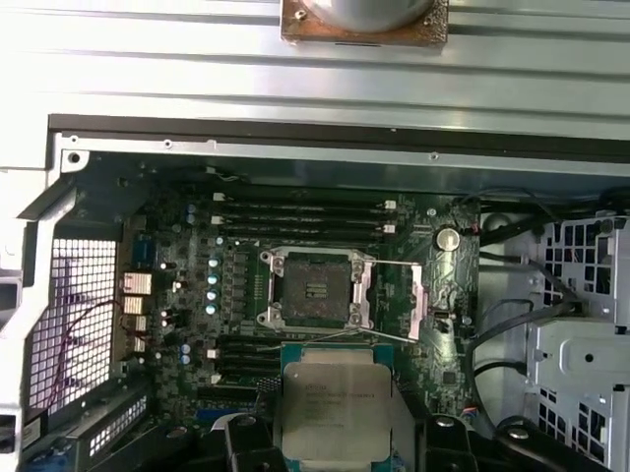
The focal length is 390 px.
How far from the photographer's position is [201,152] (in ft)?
0.662

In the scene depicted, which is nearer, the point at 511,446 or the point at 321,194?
the point at 511,446

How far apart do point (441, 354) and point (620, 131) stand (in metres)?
0.272

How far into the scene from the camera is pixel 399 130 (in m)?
0.199

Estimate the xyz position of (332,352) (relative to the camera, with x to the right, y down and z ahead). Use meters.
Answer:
(0.008, 0.046, 0.159)

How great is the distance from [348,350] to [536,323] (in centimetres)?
17.7

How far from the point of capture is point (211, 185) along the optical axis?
34.7 centimetres

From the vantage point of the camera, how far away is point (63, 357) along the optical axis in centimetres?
24.9

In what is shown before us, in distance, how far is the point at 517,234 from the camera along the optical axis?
13.94 inches

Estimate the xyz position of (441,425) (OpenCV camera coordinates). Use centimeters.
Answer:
(3.6, 5.2, 10.8)

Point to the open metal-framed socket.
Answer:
(313, 289)

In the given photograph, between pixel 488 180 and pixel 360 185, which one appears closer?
pixel 488 180

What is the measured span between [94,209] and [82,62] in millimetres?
216

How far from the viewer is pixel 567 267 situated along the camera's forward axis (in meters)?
0.319

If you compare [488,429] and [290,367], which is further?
[488,429]

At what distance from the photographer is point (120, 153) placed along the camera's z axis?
0.207 meters

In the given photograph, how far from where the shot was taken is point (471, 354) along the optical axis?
1.075 ft

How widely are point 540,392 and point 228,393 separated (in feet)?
0.913
